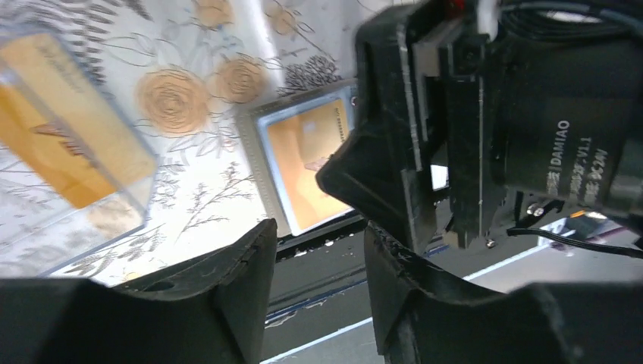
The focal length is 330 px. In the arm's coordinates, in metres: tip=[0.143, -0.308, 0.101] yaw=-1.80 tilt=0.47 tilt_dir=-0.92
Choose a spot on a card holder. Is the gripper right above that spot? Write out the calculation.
Card holder: at (296, 129)
Where the gripper would land: (284, 159)
Error right in the image ≈ 0.009 m
Error up in the image ≈ 0.019 m
Image right, in the arm's axes = (cos(yaw), sin(yaw)) = (cos(-1.80), sin(-1.80)) = (-0.227, -0.974)
Image up, in the arm's axes = (-sin(yaw), cos(yaw)) = (0.974, -0.227)
Move = error right × image right + error up × image up = 0.009 × (-0.227, -0.974) + 0.019 × (0.974, -0.227) = (0.016, -0.013) m
Goal = tip + move = (0.143, -0.308) + (0.016, -0.013) = (0.159, -0.321) m
Distance to move = √(0.016² + (-0.013)²) = 0.021 m
Lined up (within 0.02 m)? 0.021 ≥ 0.02, so no
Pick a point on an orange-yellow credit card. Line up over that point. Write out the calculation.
Orange-yellow credit card: at (65, 132)
Where the gripper would land: (284, 159)
Error right in the image ≈ -0.118 m
Error up in the image ≈ 0.028 m
Image right, in the arm's axes = (cos(yaw), sin(yaw)) = (cos(-1.80), sin(-1.80)) = (-0.227, -0.974)
Image up, in the arm's axes = (-sin(yaw), cos(yaw)) = (0.974, -0.227)
Move = error right × image right + error up × image up = -0.118 × (-0.227, -0.974) + 0.028 × (0.974, -0.227) = (0.054, 0.109) m
Goal = tip + move = (0.143, -0.308) + (0.054, 0.109) = (0.197, -0.199) m
Distance to move = √(0.054² + 0.109²) = 0.122 m
Already lined up (within 0.02 m)? 0.122 ≥ 0.02, so no
